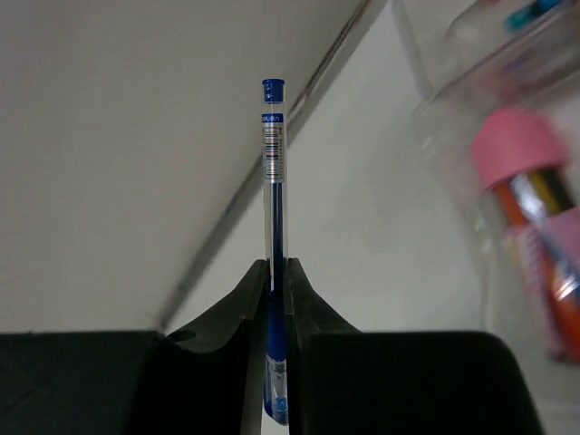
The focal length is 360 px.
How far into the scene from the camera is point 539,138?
0.169 meters

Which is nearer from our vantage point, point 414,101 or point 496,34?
point 496,34

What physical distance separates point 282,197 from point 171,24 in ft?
0.819

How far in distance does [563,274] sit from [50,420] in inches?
7.52

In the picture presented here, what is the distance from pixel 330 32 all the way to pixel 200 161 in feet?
0.696

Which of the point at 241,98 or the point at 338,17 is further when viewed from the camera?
the point at 241,98

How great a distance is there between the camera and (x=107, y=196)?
1.429 feet

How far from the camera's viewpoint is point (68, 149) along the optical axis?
1.180 feet

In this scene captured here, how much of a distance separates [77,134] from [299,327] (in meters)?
0.362

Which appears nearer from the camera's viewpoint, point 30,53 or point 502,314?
point 502,314

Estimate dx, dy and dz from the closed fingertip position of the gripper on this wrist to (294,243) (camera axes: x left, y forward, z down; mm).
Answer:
(-8, 243, 6)

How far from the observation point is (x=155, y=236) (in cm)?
54.6

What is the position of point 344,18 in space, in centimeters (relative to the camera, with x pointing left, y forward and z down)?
(-5.1, 34.2, -19.4)

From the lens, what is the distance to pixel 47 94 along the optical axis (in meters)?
0.307

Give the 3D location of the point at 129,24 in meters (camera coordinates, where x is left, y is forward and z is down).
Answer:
(0.130, 0.283, -0.156)

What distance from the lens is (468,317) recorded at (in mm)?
240

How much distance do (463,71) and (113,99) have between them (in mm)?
299

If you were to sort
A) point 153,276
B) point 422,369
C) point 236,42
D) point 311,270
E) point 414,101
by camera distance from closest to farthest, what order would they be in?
point 422,369, point 414,101, point 236,42, point 311,270, point 153,276

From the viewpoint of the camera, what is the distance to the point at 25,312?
1.930 ft

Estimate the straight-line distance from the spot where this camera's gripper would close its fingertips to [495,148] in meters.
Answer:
0.127

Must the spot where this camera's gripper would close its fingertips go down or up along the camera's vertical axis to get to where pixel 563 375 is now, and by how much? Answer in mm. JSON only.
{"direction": "down", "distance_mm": 67}

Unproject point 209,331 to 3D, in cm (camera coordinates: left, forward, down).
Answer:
(1.7, 7.6, 2.4)

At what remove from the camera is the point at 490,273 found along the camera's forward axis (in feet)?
0.749

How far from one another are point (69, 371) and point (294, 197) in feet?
1.193

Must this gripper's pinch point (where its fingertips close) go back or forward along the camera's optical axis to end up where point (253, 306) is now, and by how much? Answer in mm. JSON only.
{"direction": "back", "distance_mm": 57}

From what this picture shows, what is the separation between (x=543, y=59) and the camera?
171mm

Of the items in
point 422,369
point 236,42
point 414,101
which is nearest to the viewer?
point 422,369
